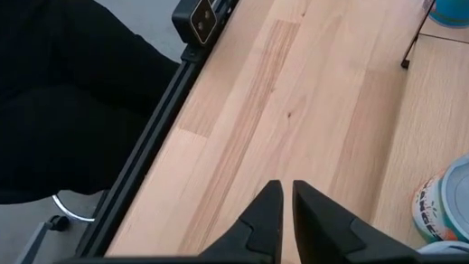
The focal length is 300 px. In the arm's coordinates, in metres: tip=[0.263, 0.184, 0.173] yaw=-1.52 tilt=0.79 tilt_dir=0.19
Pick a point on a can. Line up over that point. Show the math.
Can: pixel (464, 1)
Where the gripper would land: (301, 245)
Offset right in the picture ≈ 0.186 m
Offset up in the picture ≈ 0.239 m
Picture right, in the arm's axes = (cos(yaw), sin(yaw)) = (cos(-1.52), sin(-1.52)) = (0.051, -0.999)
Picture up, in the arm's axes = (-sin(yaw), cos(yaw)) = (0.999, 0.051)
Move = offset right × picture right + offset up × picture up = 0.186 × (0.051, -0.999) + 0.239 × (0.999, 0.051) = (0.248, -0.174) m
Goal = tip + move = (0.263, 0.184) + (0.248, -0.174) = (0.511, 0.010) m
Length of the move = √(0.248² + (-0.174)²) = 0.303 m
Lined up before moving (within 0.02 m)? 0.303 ≥ 0.02, so no
